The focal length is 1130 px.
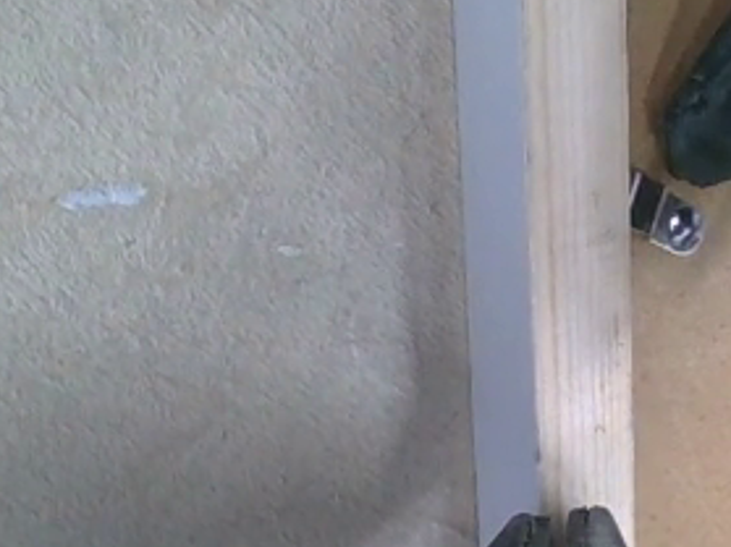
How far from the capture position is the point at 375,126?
6.03 inches

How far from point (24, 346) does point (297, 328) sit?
32 mm

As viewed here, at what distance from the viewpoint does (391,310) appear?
15.7cm

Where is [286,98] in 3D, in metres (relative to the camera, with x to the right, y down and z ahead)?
(-0.009, -0.022, 0.149)

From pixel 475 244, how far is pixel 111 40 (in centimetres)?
5.1

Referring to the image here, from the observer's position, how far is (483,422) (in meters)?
0.16

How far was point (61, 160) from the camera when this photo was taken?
0.14m

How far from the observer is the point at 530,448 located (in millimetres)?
146

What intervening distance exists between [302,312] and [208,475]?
0.079 ft

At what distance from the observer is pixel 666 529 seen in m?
0.17

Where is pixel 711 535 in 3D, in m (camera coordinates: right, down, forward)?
(0.054, 0.041, 0.169)

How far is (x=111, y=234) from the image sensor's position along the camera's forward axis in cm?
14.5

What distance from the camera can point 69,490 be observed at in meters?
0.15

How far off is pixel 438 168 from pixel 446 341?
2.4cm

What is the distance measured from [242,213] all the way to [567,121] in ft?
0.14

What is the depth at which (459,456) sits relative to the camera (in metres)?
0.16

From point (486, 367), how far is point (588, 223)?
0.03m

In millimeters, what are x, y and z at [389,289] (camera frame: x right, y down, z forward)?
(4, 2, 156)
